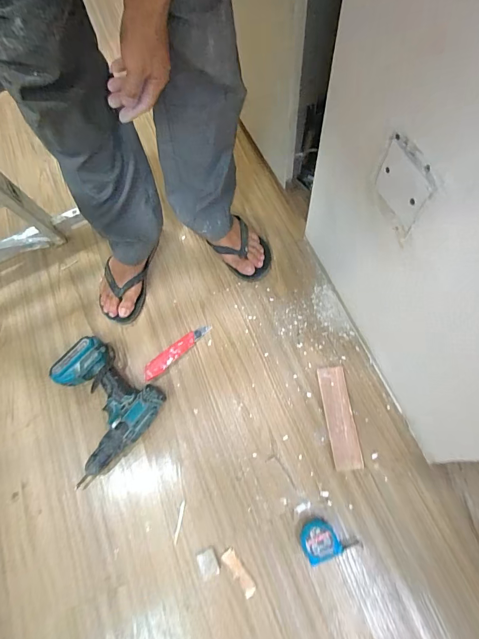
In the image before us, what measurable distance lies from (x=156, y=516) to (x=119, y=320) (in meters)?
0.397

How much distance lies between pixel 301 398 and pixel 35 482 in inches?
21.16

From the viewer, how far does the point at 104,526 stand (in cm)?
66.2

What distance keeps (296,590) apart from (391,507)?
0.218m

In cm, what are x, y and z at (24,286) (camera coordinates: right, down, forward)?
(-50.8, -7.7, 85.8)

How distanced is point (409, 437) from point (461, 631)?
0.986 ft

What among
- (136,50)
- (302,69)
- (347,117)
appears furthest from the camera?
(302,69)

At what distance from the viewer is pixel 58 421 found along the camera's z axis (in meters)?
0.737

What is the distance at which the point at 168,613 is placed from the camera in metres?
0.608

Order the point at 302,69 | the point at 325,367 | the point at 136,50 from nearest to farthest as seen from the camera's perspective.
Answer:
the point at 136,50 < the point at 302,69 < the point at 325,367

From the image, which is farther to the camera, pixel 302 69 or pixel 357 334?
pixel 357 334

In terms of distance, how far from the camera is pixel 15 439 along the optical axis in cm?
72.6

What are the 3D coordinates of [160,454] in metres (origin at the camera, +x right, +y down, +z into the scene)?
(-0.154, 0.261, 0.703)

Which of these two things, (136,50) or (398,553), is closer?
(136,50)

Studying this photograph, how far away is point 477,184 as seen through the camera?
1.136 ft

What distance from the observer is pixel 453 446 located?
0.572 metres

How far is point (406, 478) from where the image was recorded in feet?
2.186

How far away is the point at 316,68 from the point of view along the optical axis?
1.904 feet

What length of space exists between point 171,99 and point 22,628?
908 millimetres

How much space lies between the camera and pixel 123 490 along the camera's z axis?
682mm

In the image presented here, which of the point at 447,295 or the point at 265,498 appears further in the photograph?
the point at 265,498

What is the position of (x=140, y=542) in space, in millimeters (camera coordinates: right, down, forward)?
(-176, 398, 648)

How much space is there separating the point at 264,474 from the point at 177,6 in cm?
71.4
